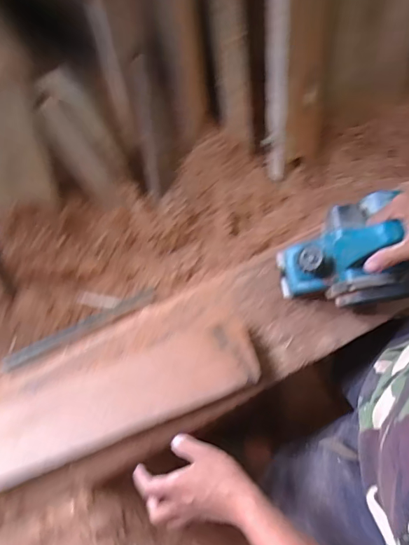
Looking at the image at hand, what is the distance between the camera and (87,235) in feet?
3.94

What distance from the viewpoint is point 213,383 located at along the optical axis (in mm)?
590

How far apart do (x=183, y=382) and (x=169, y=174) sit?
76.3 cm

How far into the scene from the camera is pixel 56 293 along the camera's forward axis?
1230mm

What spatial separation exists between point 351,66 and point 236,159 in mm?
412

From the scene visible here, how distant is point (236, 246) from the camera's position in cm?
124.1

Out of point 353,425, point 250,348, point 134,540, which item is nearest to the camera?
point 353,425

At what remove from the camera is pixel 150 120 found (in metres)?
1.12

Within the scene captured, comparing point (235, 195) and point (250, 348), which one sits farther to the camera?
point (235, 195)

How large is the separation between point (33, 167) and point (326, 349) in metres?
0.90

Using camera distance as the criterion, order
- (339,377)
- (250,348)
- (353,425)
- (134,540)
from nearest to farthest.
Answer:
(353,425) < (250,348) < (134,540) < (339,377)

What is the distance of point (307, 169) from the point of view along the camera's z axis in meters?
1.20

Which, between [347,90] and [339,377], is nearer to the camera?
[347,90]

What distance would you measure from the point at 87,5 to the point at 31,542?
1366 mm

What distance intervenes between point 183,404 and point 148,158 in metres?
0.80

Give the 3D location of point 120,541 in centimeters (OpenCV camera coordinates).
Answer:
(-23.2, 74.2, 111.0)

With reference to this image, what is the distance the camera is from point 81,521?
1139mm

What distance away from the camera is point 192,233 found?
1.24 meters

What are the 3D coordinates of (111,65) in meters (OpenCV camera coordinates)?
(-0.236, -0.526, 1.024)

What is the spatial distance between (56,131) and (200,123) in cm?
39.0

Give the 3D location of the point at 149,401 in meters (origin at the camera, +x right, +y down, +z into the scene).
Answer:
(-0.079, 0.186, 0.581)

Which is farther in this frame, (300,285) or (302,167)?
(302,167)

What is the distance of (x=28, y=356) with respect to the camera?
118.3 cm
